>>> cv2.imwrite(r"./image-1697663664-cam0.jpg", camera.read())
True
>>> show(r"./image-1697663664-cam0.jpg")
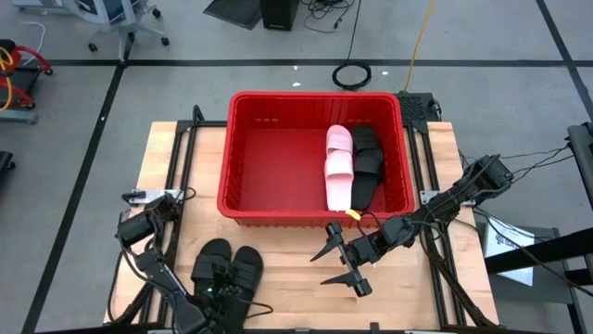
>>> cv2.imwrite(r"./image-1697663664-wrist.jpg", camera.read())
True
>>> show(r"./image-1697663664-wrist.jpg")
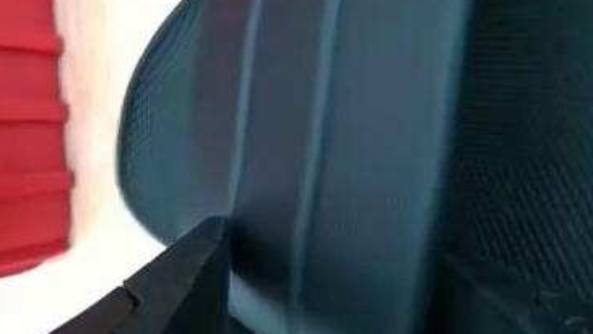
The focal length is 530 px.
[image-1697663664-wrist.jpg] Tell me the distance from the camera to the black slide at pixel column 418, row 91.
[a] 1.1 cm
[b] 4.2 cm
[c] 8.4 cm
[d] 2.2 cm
[c] 8.4 cm
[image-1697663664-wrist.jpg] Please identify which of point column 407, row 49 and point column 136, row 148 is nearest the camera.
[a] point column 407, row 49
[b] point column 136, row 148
[a] point column 407, row 49
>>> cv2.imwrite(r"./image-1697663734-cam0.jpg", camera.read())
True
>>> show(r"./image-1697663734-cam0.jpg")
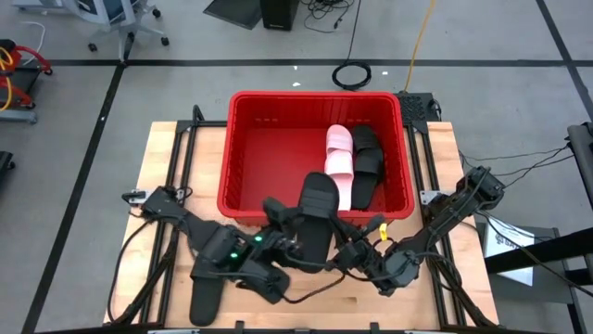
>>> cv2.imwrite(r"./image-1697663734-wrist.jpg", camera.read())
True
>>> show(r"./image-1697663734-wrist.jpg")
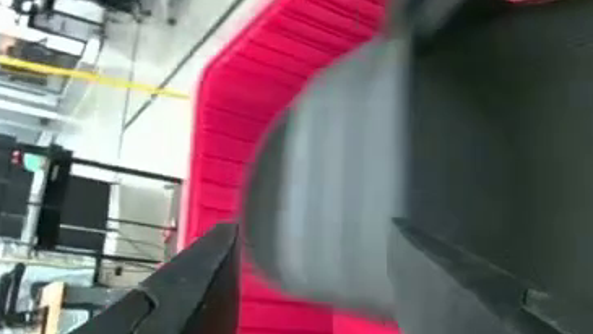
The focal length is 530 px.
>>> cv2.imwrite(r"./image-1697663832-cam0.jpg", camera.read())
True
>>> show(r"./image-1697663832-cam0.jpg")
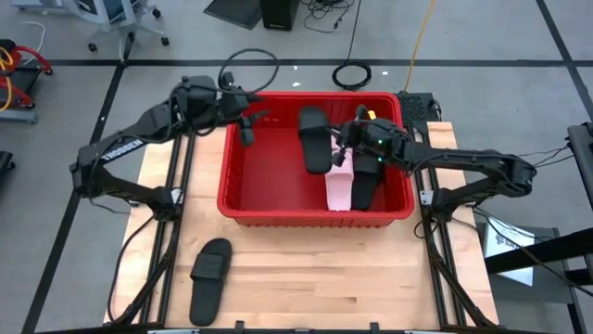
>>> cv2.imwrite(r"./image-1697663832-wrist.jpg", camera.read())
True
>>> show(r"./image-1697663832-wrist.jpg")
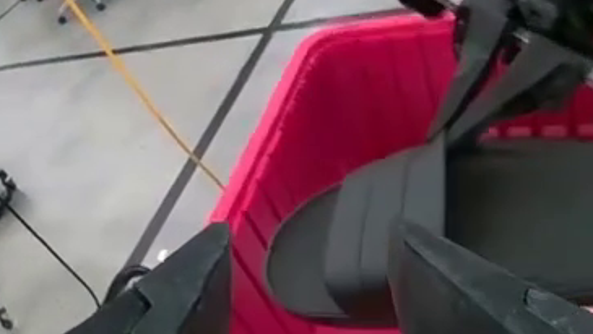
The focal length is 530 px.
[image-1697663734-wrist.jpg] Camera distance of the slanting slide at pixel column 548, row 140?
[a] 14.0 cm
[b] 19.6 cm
[a] 14.0 cm
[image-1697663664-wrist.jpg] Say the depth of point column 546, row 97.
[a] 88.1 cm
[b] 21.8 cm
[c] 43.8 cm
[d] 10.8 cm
[d] 10.8 cm
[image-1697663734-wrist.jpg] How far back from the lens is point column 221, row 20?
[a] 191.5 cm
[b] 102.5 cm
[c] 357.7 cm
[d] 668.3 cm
[c] 357.7 cm
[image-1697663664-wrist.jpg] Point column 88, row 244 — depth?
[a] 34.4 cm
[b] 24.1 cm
[b] 24.1 cm
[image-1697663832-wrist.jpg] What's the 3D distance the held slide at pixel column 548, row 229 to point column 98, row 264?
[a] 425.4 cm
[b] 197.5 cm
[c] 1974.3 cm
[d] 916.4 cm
[b] 197.5 cm
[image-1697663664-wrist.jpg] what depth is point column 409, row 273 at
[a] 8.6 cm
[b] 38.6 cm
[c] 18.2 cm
[a] 8.6 cm
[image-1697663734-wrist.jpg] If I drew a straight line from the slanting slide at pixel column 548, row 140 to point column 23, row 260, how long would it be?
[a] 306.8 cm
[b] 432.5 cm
[a] 306.8 cm
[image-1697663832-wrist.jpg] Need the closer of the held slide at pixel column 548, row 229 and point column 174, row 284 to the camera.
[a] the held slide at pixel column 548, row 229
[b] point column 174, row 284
[b] point column 174, row 284
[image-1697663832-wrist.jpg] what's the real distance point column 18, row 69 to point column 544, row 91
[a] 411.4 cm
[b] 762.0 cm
[a] 411.4 cm
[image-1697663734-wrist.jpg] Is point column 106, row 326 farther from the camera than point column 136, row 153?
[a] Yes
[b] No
[b] No
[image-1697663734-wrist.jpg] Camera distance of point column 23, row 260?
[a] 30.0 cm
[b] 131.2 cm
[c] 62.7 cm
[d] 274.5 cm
[d] 274.5 cm
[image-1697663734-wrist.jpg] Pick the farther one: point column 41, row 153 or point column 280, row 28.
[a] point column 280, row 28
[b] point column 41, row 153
[b] point column 41, row 153
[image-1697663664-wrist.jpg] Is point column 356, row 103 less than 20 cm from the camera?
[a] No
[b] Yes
[b] Yes
